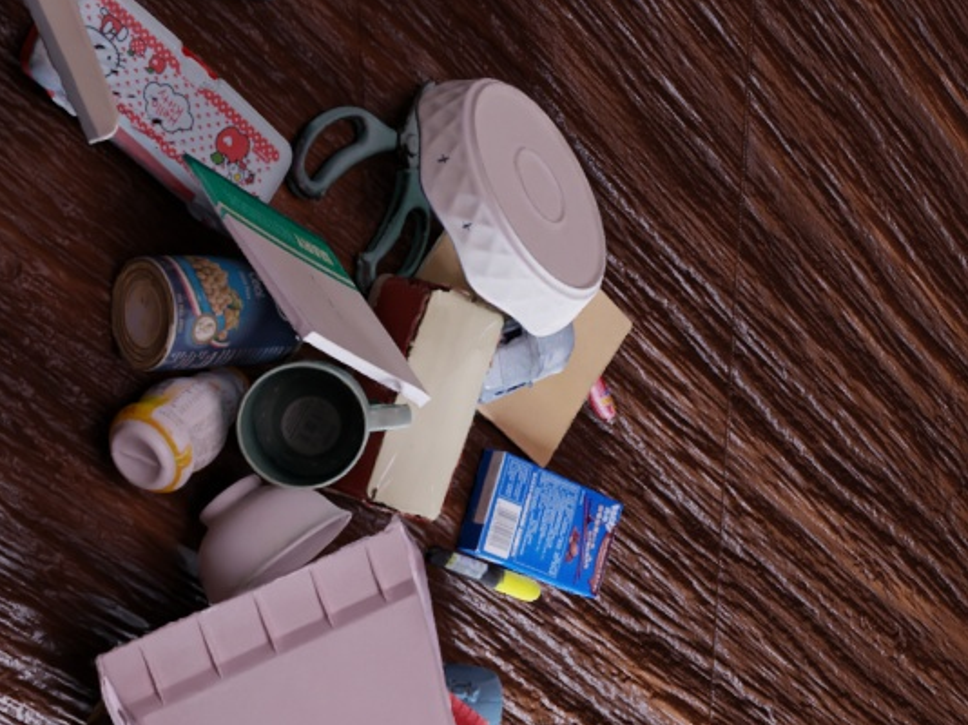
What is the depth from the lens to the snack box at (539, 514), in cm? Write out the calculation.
Edges: (470, 497), (609, 549)
True size across the view: about 12.1 cm
Size in the image = sqrt((609 - 470)^2 + (549 - 497)^2) = 148 px
Focal length: about 1660 px
Distance from the camera = focal length * true size / size in the image = 1660 * 12.1 / 148 = 135.7 cm
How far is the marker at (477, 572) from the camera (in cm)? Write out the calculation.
Edges: (427, 552), (541, 596)
True size across the view: about 9.7 cm
Size in the image = sqrt((541 - 427)^2 + (596 - 552)^2) = 122 px
Distance from the camera = focal length * true size / size in the image = 1660 * 9.7 / 122 = 132.0 cm
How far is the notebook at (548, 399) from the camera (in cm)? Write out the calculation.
Edges: (419, 268), (599, 381)
True size across the view: about 16.8 cm
Size in the image = sqrt((599 - 419)^2 + (381 - 268)^2) = 213 px
Distance from the camera = focal length * true size / size in the image = 1660 * 16.8 / 213 = 130.9 cm
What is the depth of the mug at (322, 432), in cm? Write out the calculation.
Edges: (234, 421), (410, 421)
True size across the view: about 11.7 cm
Size in the image = 410 - 234 = 176 px
Distance from the camera = focal length * true size / size in the image = 1660 * 11.7 / 176 = 110.4 cm
